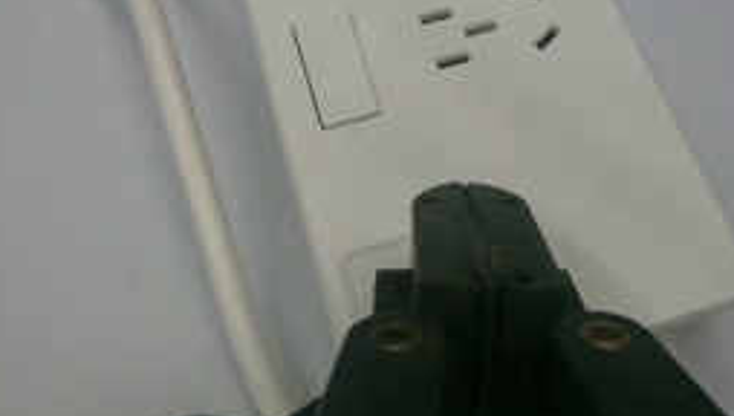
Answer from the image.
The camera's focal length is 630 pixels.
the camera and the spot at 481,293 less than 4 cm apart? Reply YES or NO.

NO.

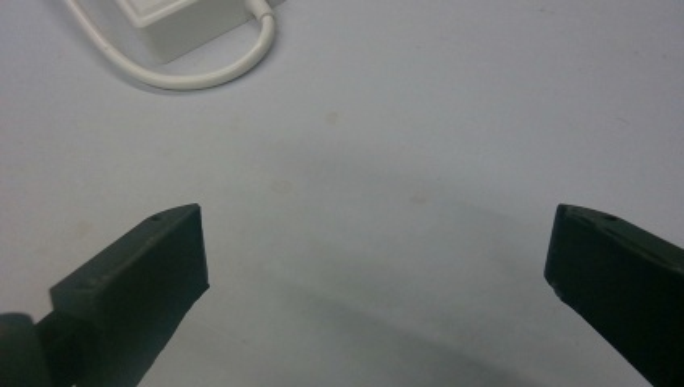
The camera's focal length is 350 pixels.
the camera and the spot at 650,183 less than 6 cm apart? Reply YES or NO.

NO.

